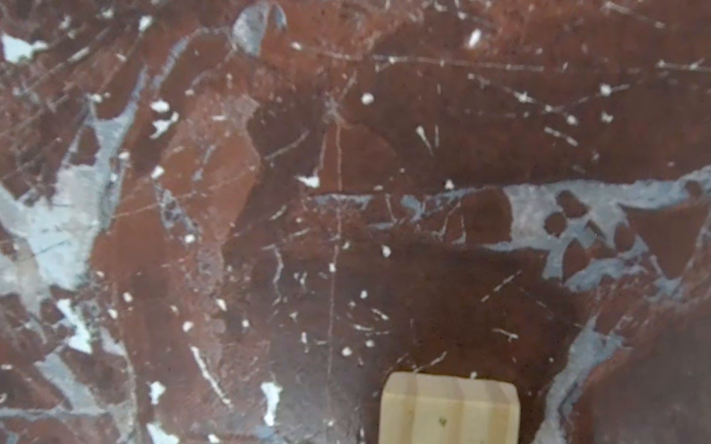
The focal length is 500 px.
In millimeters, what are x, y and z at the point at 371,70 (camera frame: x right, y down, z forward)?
(5, -30, 116)

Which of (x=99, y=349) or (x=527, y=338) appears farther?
(x=99, y=349)

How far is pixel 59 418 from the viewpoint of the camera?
136mm

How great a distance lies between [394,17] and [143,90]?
0.057 metres

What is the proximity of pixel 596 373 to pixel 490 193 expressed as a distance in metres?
0.046

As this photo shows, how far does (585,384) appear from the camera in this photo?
0.106 meters

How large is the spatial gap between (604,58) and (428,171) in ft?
0.145

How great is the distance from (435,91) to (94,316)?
93 mm

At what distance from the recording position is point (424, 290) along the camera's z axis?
11.5 centimetres

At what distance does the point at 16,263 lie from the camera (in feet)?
0.448

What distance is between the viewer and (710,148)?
0.099 m

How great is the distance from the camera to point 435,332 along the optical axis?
114 mm

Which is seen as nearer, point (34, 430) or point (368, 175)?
point (368, 175)

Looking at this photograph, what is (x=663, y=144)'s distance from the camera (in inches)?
3.99

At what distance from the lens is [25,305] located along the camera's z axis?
0.136m

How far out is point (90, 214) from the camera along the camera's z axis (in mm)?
132

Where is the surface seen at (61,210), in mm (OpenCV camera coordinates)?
(-64, -1, 133)

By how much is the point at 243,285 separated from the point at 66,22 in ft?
0.210

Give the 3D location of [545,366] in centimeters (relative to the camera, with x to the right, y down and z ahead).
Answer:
(4.4, 3.1, 10.9)

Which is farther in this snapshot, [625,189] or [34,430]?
[34,430]
